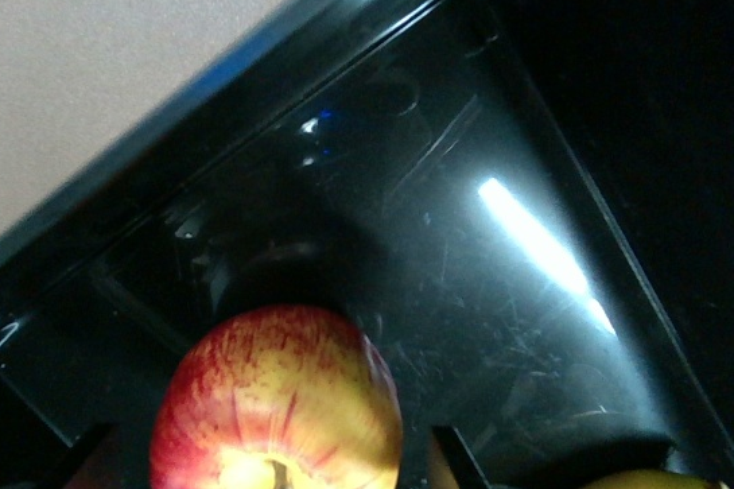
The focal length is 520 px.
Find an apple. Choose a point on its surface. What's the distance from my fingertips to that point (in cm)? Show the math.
Where the fingertips would meet: at (274, 461), depth ≈ 16.4 cm
Apple: at (276, 441), depth ≈ 13.3 cm
Forward = object depth - fingertip depth = 13.3 - 16.4 = -3.1 cm
Right of the fingertips ≈ 0.3 cm
Down from the fingertips ≈ -1.7 cm
Total distance = √(forward² + right² + down²) = √((-3.1)² + 0.3² + (-1.7)²) = 3.5 cm
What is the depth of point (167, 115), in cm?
9.3
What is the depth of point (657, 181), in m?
0.136
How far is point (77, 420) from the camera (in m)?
0.213
